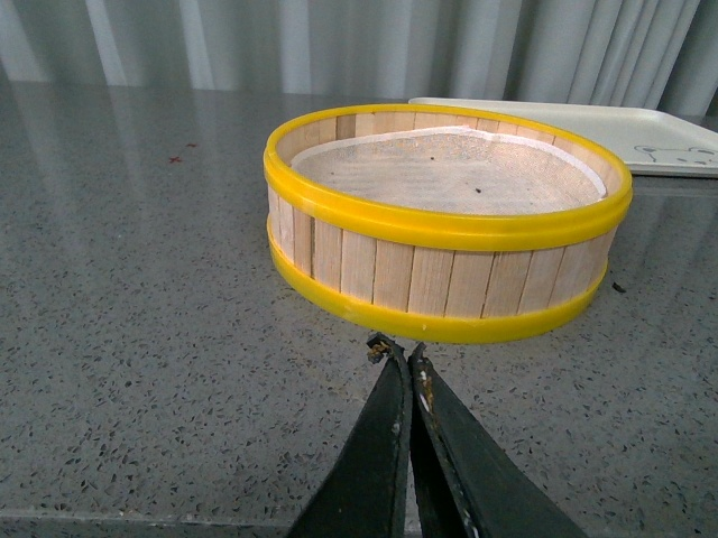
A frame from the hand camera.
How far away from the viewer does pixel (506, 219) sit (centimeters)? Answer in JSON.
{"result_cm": 19.0}
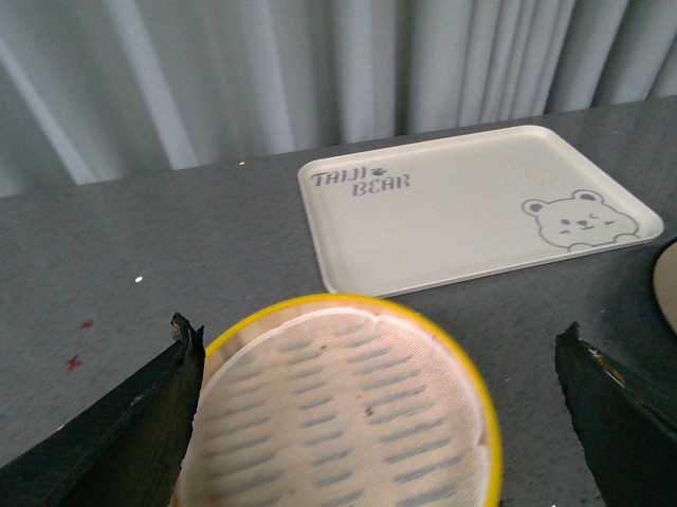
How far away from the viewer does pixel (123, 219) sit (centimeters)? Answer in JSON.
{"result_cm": 57.2}
